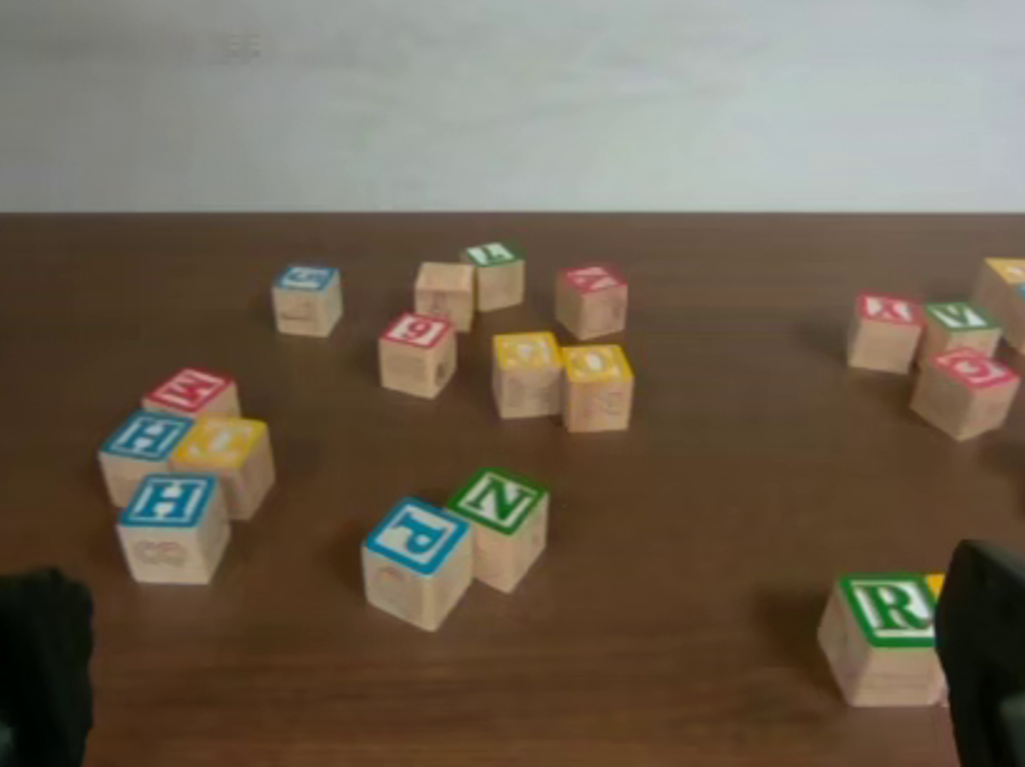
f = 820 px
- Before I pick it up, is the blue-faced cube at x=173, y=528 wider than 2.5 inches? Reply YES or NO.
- NO
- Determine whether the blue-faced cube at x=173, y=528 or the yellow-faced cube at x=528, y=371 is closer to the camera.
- the blue-faced cube
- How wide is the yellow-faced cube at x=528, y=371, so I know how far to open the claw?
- 1.3 inches
